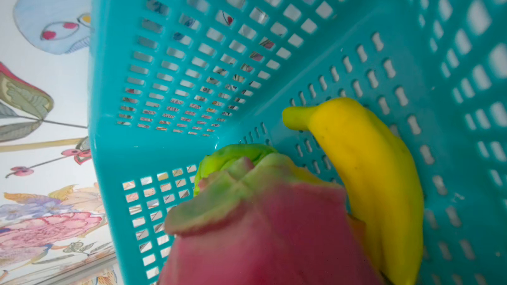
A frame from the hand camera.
Is the fruit at <370, 156> down or up from the basket at <239, 70>, going by the image? down
To put the fruit at <370, 156> where the basket at <239, 70> is, should it go right or left in the photo? left
Moving 4 centimetres along the pointing direction, do the gripper's fingertips overshoot the fruit at <370, 156>? Return a boolean. true
